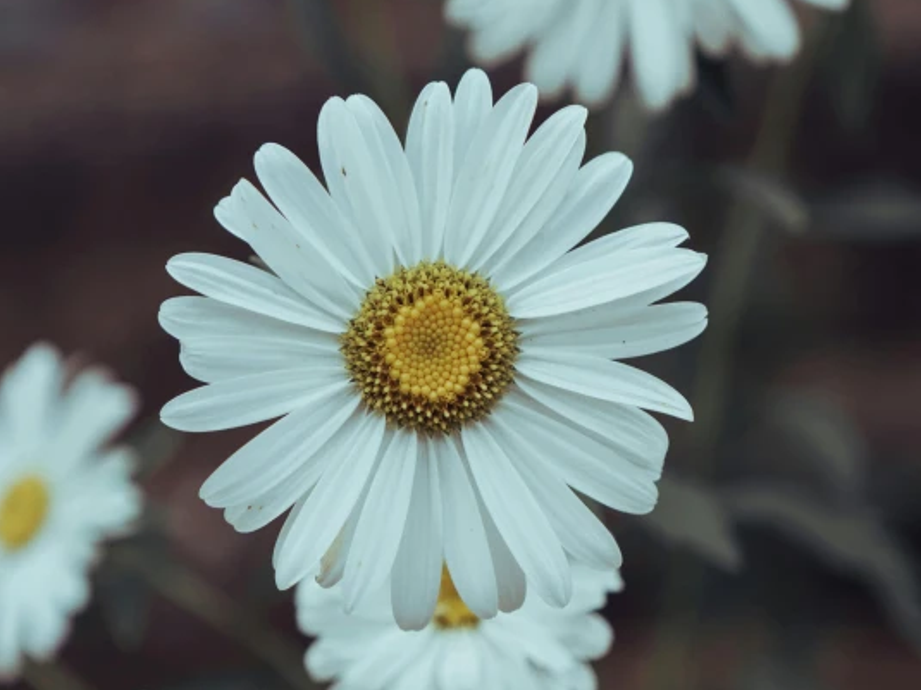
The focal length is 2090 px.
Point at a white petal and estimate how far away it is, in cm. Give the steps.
Position in the image: (517, 513)
Opposite edges: (470, 425), (563, 604)
Size in pixels = sqrt((563 - 470)^2 + (604 - 425)^2) = 202 px
Real size ≈ 2.2 cm
Depth = focal length * real size / size in pixels = 2090 * 2.2 / 202 = 22.8 cm
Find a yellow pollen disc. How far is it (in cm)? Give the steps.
Position in the image: (431, 348)
Opposite edges: (341, 351), (517, 341)
Size in pixels = sqrt((517 - 341)^2 + (351 - 341)^2) = 176 px
Real size ≈ 1.9 cm
Depth = focal length * real size / size in pixels = 2090 * 1.9 / 176 = 22.6 cm
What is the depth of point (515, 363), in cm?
23.0
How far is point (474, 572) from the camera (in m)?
0.222
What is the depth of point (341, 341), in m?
0.230
